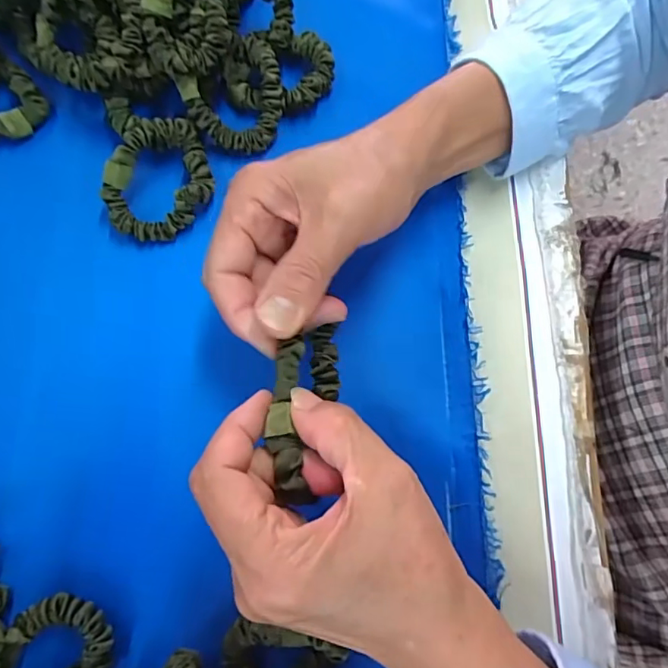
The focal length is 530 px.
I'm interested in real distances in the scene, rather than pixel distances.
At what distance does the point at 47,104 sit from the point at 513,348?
32.4 cm

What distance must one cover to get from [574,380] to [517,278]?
0.219ft

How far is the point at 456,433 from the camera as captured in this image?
0.950ft

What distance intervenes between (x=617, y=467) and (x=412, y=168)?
0.25 m

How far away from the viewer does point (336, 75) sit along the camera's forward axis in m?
0.35

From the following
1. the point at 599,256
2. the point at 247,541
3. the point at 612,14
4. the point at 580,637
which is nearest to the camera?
the point at 247,541

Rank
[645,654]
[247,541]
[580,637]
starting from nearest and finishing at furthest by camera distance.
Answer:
1. [247,541]
2. [580,637]
3. [645,654]

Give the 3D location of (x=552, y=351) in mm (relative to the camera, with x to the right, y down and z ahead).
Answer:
(124, 10, 301)

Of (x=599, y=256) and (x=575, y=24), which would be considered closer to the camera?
(x=575, y=24)

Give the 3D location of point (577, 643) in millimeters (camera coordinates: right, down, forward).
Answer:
(120, 152, 260)

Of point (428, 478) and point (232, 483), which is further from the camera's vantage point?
point (428, 478)

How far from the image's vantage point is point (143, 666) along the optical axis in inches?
10.12

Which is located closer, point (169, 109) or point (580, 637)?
point (580, 637)

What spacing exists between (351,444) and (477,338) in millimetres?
125

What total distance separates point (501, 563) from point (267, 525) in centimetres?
14.5

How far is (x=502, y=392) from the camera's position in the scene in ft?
0.96

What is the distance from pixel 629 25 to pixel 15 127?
0.36 metres

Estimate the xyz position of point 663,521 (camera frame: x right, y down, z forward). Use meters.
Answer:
(0.205, 0.117, 0.328)

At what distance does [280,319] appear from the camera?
220 mm

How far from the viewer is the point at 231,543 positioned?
18.4 centimetres

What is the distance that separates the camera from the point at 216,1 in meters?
0.31

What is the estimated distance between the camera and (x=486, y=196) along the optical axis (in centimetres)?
33.0

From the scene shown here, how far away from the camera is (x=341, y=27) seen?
1.164 ft
